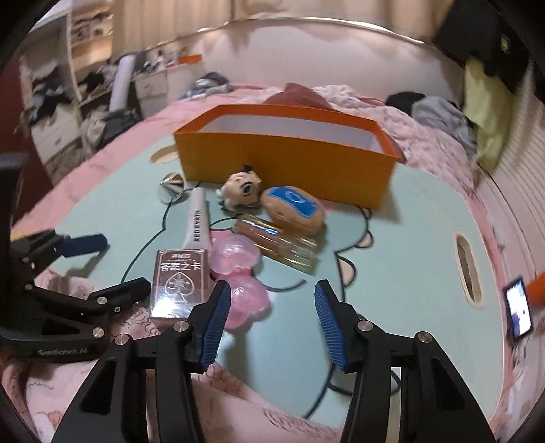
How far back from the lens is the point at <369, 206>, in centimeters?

21.0

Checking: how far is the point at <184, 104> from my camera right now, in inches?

43.4

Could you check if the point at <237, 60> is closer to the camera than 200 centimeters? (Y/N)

Y

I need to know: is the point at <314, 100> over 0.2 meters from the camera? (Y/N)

Y

